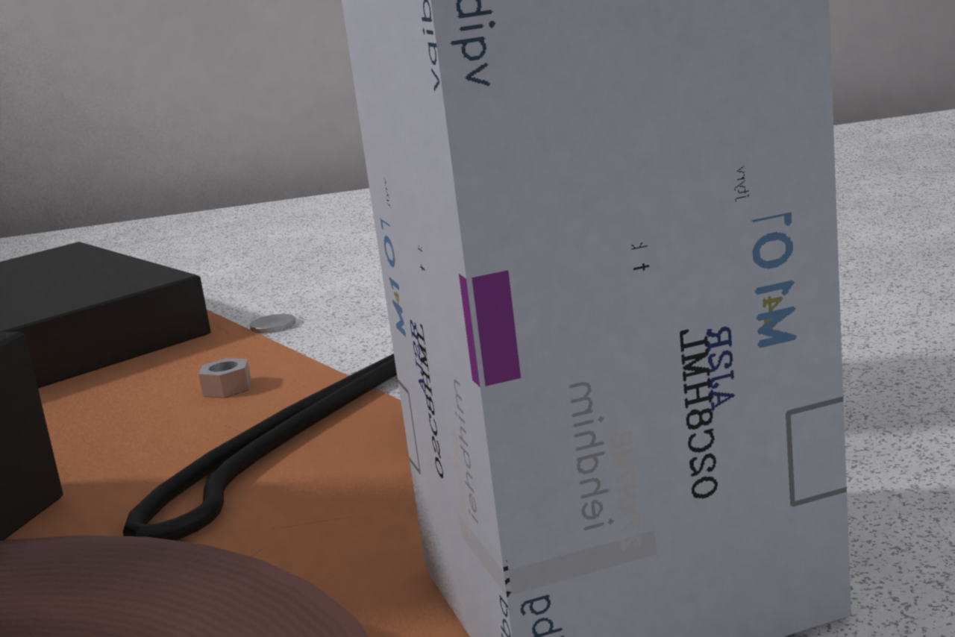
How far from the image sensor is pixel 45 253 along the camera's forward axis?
1.895ft

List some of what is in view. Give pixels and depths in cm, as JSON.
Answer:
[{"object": "coin", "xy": [272, 323], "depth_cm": 50.6}]

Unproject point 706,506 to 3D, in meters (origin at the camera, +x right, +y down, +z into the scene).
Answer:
(0.044, 0.036, 0.239)

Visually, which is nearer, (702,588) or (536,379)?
(536,379)

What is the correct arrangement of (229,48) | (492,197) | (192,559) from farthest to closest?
(229,48) > (192,559) > (492,197)

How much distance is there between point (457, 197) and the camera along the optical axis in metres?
0.208

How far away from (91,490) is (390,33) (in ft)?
0.658

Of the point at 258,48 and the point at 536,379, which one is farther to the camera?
the point at 258,48

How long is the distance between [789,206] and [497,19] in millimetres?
66

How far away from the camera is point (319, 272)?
58.6cm

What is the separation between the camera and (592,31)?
208mm

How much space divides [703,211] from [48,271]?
0.389m

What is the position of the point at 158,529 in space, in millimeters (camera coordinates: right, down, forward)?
(-83, 55, 326)

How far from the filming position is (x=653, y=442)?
0.759 feet

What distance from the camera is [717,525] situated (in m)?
0.241

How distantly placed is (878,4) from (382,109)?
25.40 inches

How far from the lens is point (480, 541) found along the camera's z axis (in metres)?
0.240

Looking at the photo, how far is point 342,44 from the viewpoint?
783 millimetres
